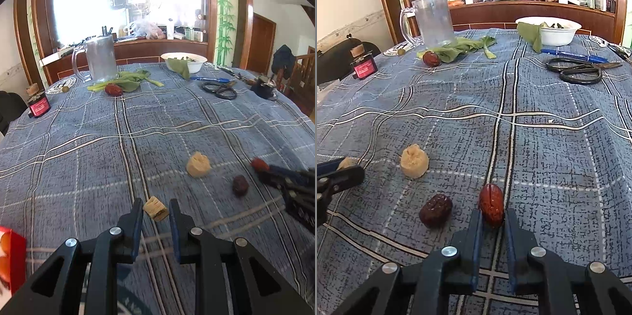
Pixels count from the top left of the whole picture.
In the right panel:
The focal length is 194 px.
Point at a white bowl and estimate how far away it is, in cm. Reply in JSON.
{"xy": [556, 31], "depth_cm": 30.1}
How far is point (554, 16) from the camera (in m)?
0.605
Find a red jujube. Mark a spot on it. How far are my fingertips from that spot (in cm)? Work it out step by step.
Where the fingertips would meet: pixel (492, 220), depth: about 12.9 cm
Red jujube: pixel (491, 205), depth: about 12.0 cm
Forward = object depth - fingertip depth = 12.0 - 12.9 = -0.9 cm
Right of the fingertips: about -0.1 cm
Down from the fingertips: about -1.3 cm
Distance = sqrt(forward^2 + right^2 + down^2) = sqrt((-0.9)^2 + (-0.1)^2 + (-1.3)^2) = 1.6 cm
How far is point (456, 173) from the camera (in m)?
0.155
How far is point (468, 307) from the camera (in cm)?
9.3
